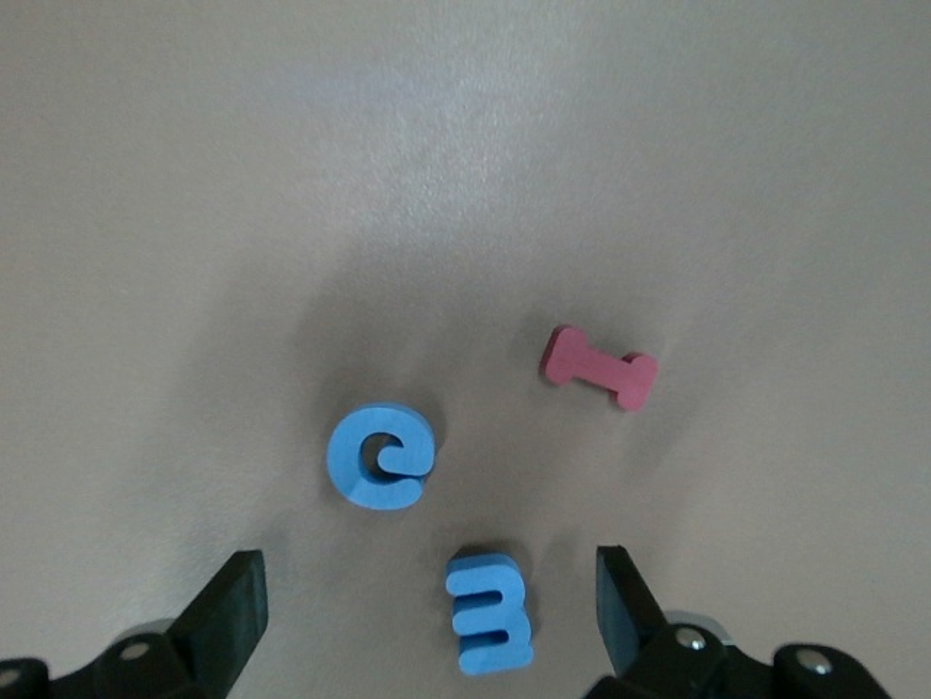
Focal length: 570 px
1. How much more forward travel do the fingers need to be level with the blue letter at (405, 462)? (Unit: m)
0.008 m
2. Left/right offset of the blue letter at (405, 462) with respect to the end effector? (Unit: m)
Left: 0.008 m
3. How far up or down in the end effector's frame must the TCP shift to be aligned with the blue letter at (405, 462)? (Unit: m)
Up: 0.026 m
